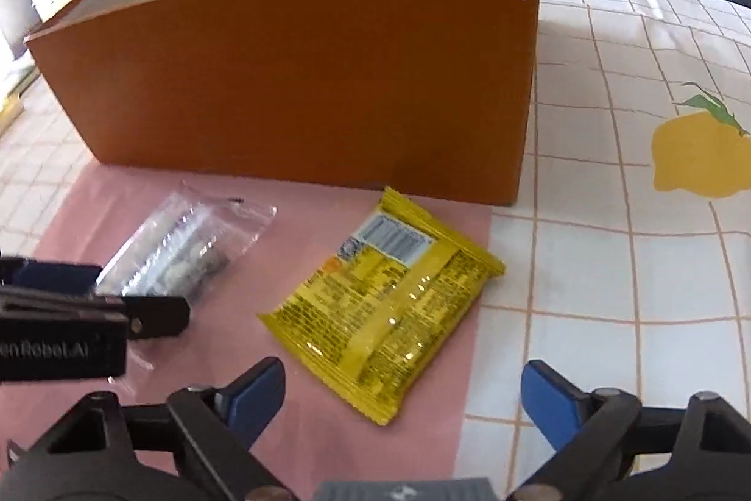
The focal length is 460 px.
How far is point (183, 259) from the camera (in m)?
0.199
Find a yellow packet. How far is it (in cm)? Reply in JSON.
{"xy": [366, 324], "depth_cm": 17.3}
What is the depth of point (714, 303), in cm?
17.4
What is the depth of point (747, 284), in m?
0.177
